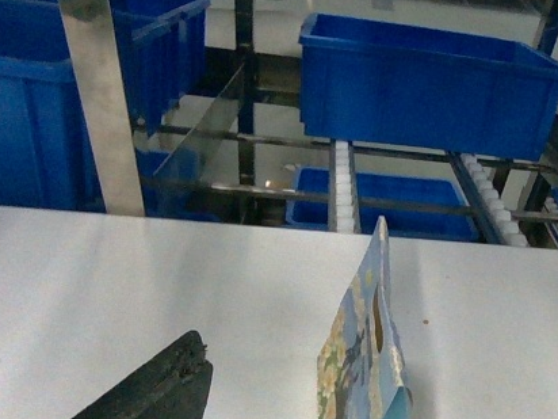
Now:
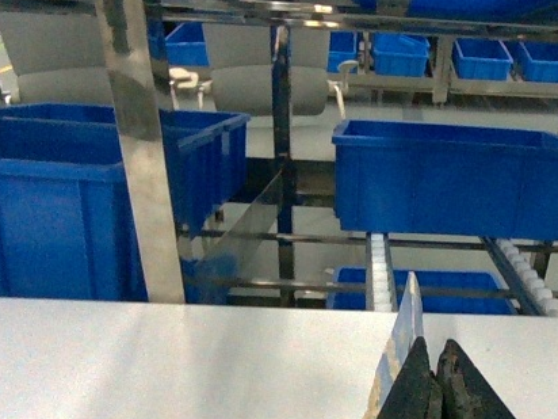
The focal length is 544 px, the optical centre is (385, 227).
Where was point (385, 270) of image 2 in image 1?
[349, 182]
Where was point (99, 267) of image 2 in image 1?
[50, 172]
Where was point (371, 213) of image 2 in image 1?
[337, 120]
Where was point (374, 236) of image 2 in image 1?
[339, 144]
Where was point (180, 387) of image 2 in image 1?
[143, 303]
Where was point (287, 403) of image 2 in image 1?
[251, 323]
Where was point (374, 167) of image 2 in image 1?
[342, 72]
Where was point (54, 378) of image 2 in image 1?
[11, 291]
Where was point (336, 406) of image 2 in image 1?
[298, 327]
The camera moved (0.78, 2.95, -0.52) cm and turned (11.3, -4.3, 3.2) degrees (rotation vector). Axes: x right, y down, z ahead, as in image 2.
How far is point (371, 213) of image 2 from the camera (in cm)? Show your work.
In image 1: (337, 120)
Lens distortion: small
Without the rotation = (337, 120) rotated by (-11.3, 4.3, -3.2) degrees = (376, 230)
Disparity in y = 230 - 213 = 17 px
Pixels from centre = 230 - 227 = 3 px
Depth = (focal length * move down - pixels from centre * move ahead) / disparity = (544 * 2.95 - 3 * (-0.52)) / 17 = (1604.8 - (-1.56)) / 17 = 1606.36 / 17 = 94.5 cm
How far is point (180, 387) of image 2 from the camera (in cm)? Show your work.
In image 1: (143, 303)
Lens distortion: small
Without the rotation = (143, 303) rotated by (-11.3, 4.3, -3.2) degrees = (187, 426)
Disparity in y = 426 - 387 = 39 px
Pixels from centre = 426 - 227 = 199 px
Depth = (focal length * move down - pixels from centre * move ahead) / disparity = (544 * 2.95 - 199 * (-0.52)) / 39 = (1604.8 - (-103.48)) / 39 = 1708.28 / 39 = 43.8 cm
